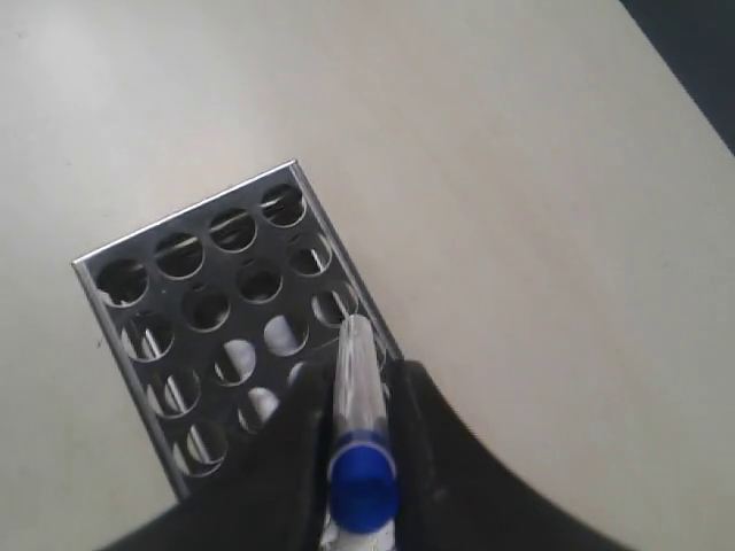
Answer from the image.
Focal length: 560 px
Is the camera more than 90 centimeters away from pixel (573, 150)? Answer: no
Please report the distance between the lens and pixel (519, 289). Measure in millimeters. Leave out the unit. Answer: 363
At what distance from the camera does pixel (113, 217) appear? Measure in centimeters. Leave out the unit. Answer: 34.4
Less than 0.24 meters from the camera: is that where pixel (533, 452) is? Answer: no
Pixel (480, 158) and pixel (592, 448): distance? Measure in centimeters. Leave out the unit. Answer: 19.4
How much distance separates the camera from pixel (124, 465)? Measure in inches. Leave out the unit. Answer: 12.2
